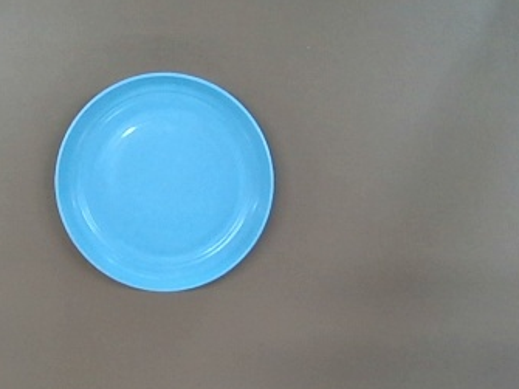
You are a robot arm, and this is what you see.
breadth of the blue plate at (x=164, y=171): 8.0 in
